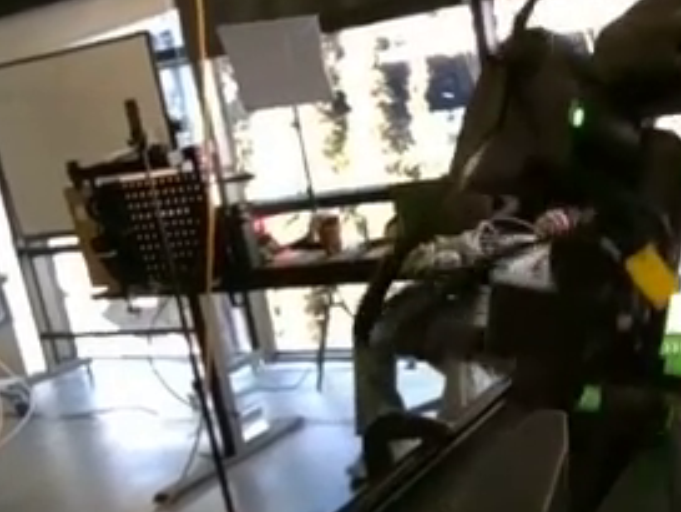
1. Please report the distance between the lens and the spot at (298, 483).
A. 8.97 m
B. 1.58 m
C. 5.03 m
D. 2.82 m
D.
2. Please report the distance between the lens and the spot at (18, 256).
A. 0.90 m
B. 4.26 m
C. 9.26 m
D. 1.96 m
B.
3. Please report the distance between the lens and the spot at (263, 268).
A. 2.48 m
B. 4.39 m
A.
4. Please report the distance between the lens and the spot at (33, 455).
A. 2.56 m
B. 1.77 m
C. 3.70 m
C.
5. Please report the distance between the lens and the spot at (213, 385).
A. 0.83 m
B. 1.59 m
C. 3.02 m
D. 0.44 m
C.
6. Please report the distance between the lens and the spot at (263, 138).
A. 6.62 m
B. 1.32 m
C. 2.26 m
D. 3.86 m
D.
